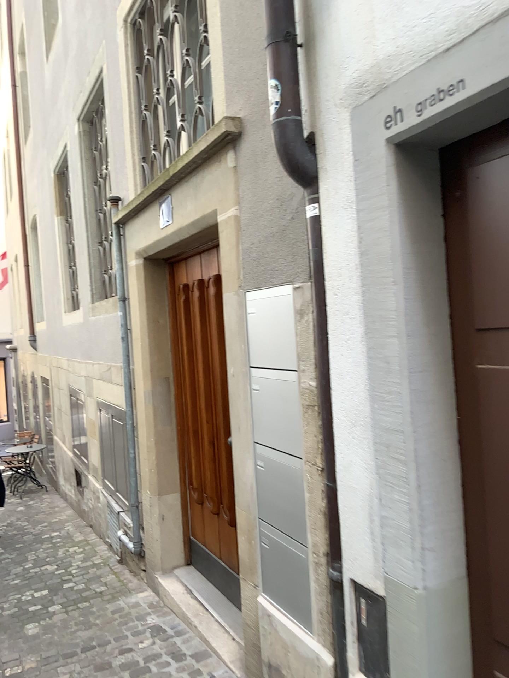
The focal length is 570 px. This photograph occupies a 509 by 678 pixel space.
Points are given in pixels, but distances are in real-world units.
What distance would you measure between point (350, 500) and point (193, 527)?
2341 millimetres

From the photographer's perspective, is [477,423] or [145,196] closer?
[477,423]

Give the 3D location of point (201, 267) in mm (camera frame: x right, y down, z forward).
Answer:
(-319, -410, 3346)

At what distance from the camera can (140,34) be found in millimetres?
3695

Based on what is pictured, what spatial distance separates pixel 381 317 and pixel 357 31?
0.78 m

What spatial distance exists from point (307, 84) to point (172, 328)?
2.21 m

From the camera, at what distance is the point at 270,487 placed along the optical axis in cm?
227

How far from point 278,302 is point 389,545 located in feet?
3.08

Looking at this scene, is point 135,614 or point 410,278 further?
point 135,614

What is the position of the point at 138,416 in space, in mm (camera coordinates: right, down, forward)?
(-802, 537, 3869)

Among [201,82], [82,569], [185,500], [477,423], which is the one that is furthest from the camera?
[82,569]

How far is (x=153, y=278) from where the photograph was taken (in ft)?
12.5

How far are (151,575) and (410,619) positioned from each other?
9.65 ft

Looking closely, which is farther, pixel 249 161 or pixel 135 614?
pixel 135 614

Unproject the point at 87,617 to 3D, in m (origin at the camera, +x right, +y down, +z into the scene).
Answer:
(-1.07, 1.78, 3.61)

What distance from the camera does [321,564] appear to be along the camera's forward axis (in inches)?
76.5

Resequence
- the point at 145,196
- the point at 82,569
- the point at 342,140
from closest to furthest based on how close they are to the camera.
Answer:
1. the point at 342,140
2. the point at 145,196
3. the point at 82,569

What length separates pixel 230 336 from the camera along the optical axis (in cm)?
248

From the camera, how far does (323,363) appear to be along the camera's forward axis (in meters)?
1.86

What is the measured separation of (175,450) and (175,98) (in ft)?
7.35

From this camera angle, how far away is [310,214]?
6.04 ft

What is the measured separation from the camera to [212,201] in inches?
102

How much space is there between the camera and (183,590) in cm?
354
